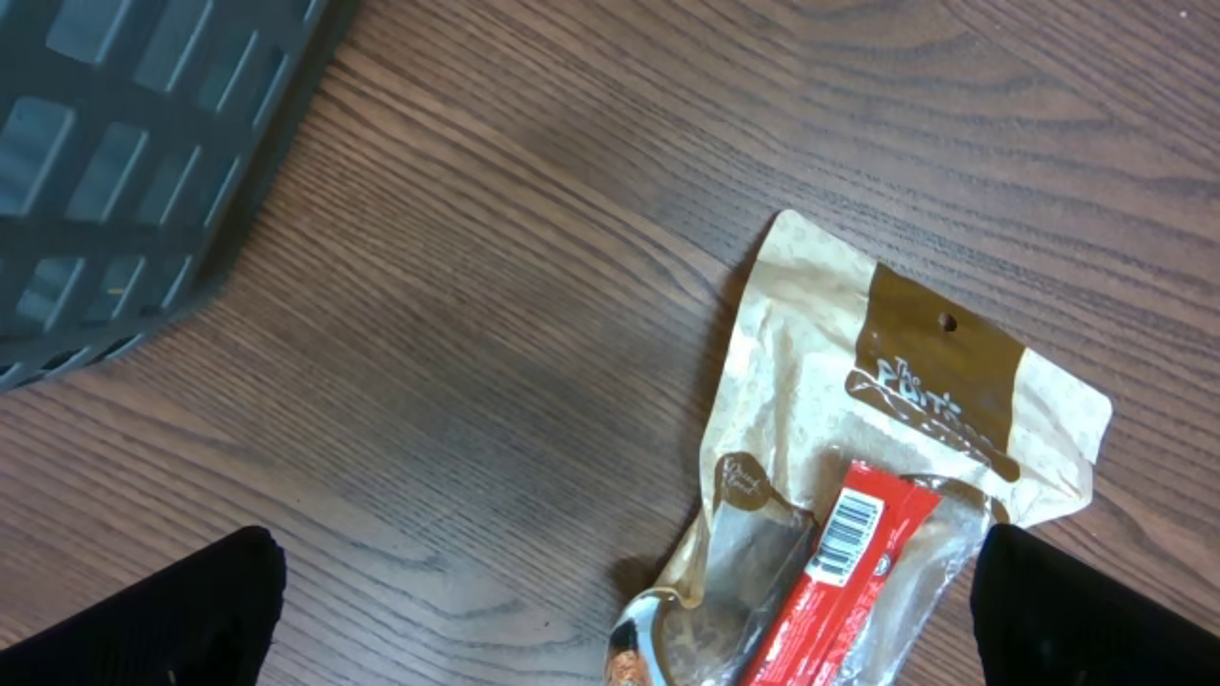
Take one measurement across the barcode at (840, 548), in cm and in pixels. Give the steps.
Real size ~ 3.3 cm
Opposite edges: (825, 583), (865, 494)
Size in the image = sqrt((865 - 825)**2 + (583 - 494)**2) = 98 px
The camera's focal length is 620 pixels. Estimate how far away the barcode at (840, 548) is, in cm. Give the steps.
Depth = focal length * real size / size in the image = 620 * 3.3 / 98 = 20.9 cm
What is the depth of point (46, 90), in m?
0.119
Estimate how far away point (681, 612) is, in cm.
23.8
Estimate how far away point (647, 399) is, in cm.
25.0
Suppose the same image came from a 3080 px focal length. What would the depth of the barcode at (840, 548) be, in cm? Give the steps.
Depth = focal length * real size / size in the image = 3080 * 3.3 / 98 = 103.7 cm
